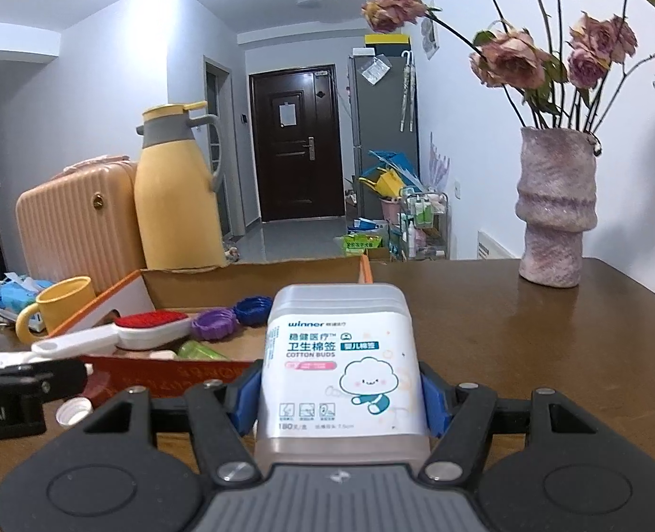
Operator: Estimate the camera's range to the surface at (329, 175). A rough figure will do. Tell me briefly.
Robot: The camera sees the surface at (329, 175) at a depth of 4.52 m.
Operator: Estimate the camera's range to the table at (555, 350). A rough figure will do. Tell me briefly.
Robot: The camera sees the table at (555, 350) at a depth of 0.31 m.
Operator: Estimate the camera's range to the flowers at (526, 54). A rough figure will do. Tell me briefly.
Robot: The camera sees the flowers at (526, 54) at a depth of 0.27 m.
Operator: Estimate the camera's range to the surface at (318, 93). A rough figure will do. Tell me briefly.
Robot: The camera sees the surface at (318, 93) at a depth of 4.20 m.
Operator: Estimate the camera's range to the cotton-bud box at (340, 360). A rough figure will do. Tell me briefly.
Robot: The camera sees the cotton-bud box at (340, 360) at a depth of 0.12 m.
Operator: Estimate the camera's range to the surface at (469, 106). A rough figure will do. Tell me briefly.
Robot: The camera sees the surface at (469, 106) at a depth of 1.43 m.
